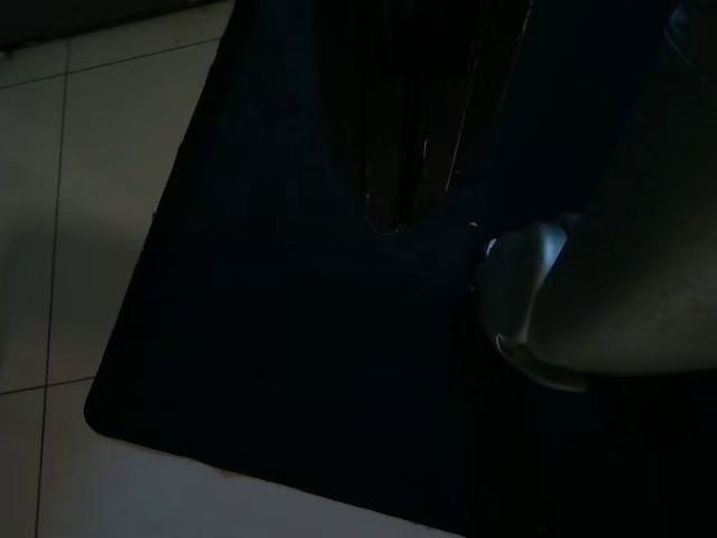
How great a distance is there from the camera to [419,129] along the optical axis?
0.07m

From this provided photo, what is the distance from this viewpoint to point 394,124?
7.1 centimetres

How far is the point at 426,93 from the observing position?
0.221ft

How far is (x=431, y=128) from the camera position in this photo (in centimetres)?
7.2

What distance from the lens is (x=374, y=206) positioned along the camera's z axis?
0.09 meters

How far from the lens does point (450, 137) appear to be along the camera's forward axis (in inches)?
2.92

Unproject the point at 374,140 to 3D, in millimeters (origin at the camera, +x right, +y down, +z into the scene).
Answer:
(3, -23, 74)

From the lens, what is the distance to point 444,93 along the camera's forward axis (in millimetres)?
68

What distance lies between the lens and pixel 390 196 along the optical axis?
87 mm

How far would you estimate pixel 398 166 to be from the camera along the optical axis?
0.08m
